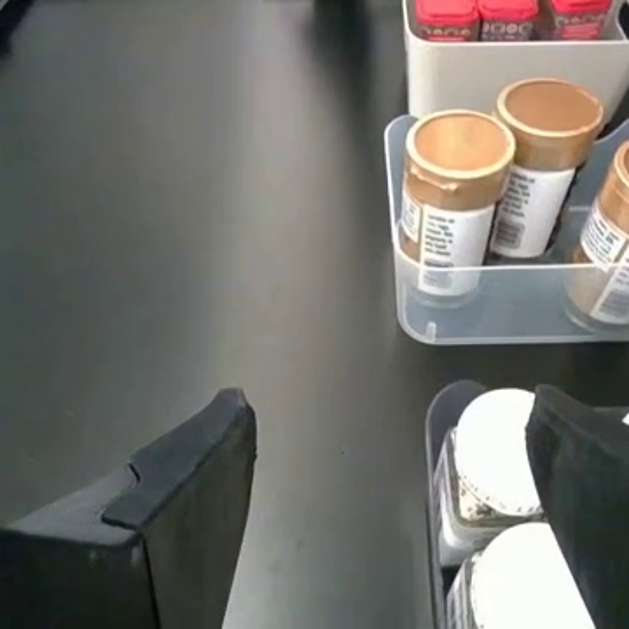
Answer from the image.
Question: The red-capped jar at (446, 27): nearer than 60 cm to the end effector's fingertips?
Answer: Yes.

Question: What horizontal-and-vertical displacement aligns the gripper with the tan lid at (547, 110), in centimeters? Digits only. Use signs: + is right and up.
Answer: [11, 6]

Question: For alignment with the tan-lid jar at (458, 140), is a rightward move of the end effector required?
Answer: Yes.

Question: How much farther forward along the approach axis is the tan lid at (547, 110) than the fingertips, in centimeters? Digits only.
Answer: 24

Question: How far above or below the gripper's pointing line is the tan-lid jar at (458, 140) in the wrist camera image, in centimeters? Digits only. Count up as positive.
Answer: 4

